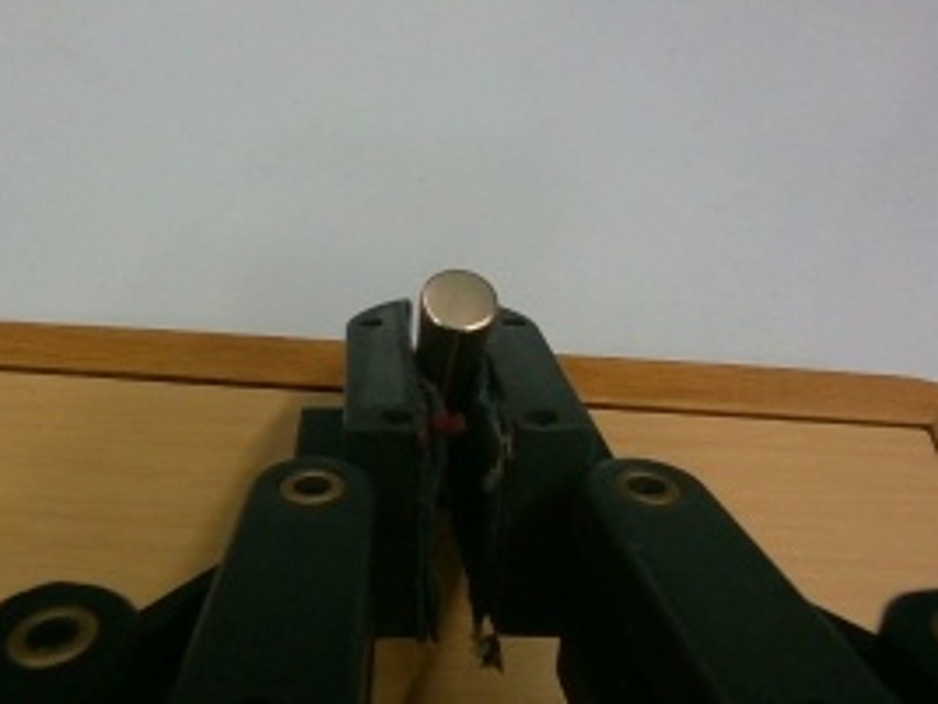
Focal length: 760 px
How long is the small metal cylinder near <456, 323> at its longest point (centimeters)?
1.6cm
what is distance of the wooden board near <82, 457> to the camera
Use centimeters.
10.1cm
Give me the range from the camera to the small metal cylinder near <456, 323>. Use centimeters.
8.3cm
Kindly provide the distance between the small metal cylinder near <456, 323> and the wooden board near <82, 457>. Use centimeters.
5.4cm
